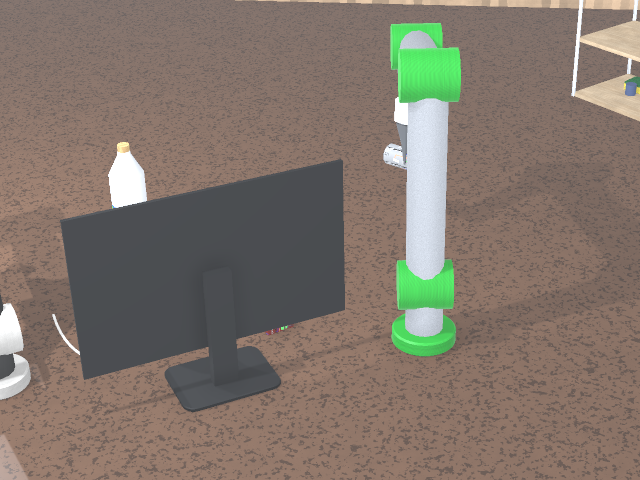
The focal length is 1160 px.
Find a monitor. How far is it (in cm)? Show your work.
Position in the image: (207, 278)
Endpoints: (76, 326), (344, 268)
Apparent size = sqrt((344 - 76)^2 + (326 - 268)^2) = 274 px
Actual size: about 58.6 cm
Distance from the camera = focal length * actual size / apparent size = 1160 * 58.6 / 274 = 248.1 cm
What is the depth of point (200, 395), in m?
2.451
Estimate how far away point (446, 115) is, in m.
2.368
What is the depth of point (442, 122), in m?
2.363
